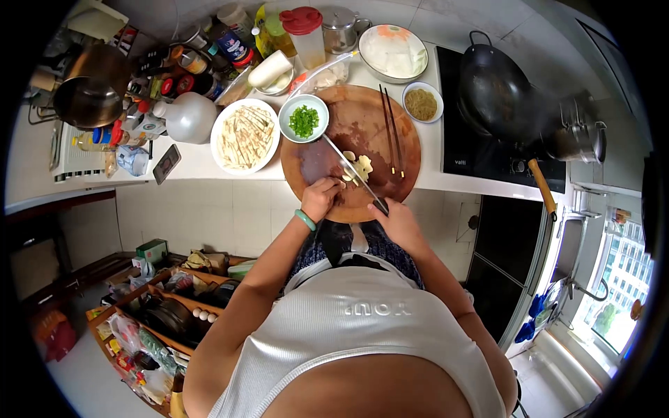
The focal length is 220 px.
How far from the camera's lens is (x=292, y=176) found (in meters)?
0.555

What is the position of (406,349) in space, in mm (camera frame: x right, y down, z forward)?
(79, 152, 181)

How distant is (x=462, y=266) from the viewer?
1509mm

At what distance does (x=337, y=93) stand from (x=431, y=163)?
0.341m

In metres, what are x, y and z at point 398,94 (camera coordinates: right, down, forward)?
(0.186, -0.310, 0.516)

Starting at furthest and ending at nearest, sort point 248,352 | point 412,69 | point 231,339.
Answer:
point 412,69
point 231,339
point 248,352

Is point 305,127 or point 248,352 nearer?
point 248,352

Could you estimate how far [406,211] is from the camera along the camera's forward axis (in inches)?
16.80

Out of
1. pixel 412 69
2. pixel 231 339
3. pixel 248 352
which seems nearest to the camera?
pixel 248 352

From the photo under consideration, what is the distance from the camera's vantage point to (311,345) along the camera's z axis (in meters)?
0.187

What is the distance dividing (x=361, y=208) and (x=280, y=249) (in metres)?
0.238

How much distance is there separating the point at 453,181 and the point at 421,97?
278mm

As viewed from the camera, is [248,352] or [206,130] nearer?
[248,352]

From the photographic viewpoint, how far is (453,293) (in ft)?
1.088

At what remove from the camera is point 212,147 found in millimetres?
532

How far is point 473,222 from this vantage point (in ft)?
4.741

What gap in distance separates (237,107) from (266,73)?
0.405 feet

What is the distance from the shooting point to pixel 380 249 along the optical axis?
437 millimetres

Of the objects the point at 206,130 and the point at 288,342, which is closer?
the point at 288,342

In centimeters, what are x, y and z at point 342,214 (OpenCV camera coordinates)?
(2.8, 2.1, 56.1)

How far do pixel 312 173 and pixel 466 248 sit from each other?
1.533 meters

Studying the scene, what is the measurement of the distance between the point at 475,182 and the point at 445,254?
113.7 cm

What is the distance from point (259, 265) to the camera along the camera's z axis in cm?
41.4
